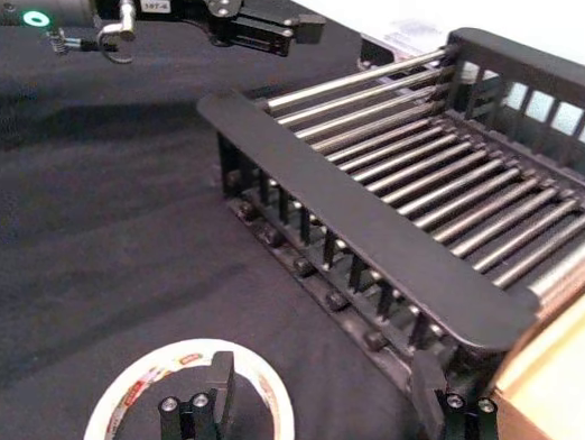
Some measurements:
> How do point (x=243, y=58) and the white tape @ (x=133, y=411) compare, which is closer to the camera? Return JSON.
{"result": "white tape @ (x=133, y=411)"}
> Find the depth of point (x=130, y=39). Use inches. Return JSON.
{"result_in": 11.2}
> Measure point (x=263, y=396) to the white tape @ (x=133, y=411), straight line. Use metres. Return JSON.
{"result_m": 0.063}
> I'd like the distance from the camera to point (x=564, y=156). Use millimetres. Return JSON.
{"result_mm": 332}
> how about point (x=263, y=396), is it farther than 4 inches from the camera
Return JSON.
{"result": true}
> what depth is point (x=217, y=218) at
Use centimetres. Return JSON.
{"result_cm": 32.3}
